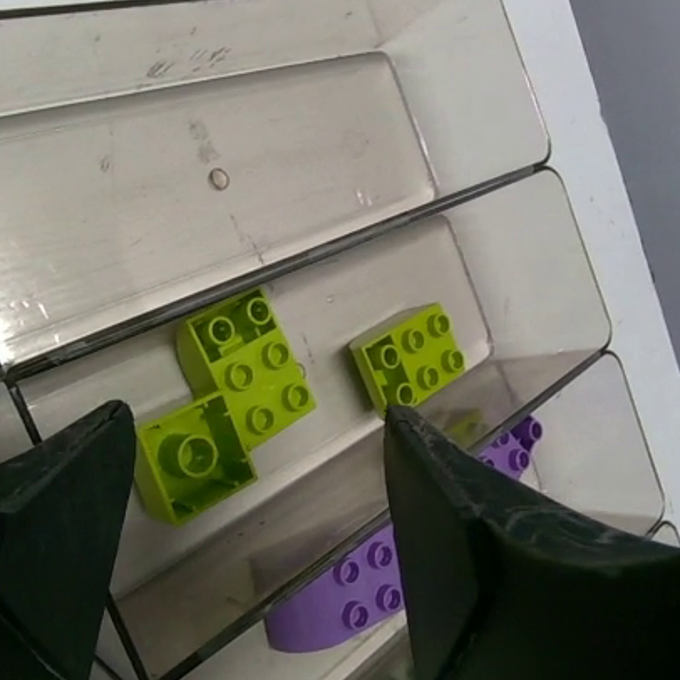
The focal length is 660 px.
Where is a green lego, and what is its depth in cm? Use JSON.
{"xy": [406, 355], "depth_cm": 25.9}
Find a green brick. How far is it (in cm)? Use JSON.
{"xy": [235, 354], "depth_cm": 21.7}
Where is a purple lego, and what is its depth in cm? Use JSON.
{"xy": [357, 593], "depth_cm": 23.1}
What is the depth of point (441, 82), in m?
0.293
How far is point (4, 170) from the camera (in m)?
0.204
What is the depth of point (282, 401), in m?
0.225
